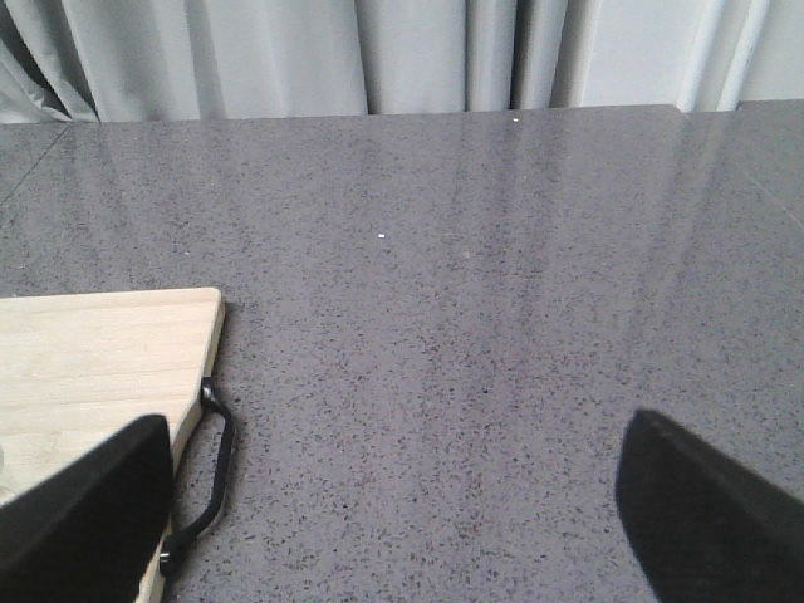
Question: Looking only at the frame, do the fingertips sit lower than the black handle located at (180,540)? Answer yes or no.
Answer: No

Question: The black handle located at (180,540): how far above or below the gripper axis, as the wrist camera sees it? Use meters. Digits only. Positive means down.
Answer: 0.138

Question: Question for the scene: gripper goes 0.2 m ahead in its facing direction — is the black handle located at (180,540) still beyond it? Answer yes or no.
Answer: No

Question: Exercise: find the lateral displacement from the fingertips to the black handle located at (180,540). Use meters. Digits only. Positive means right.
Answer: -0.103

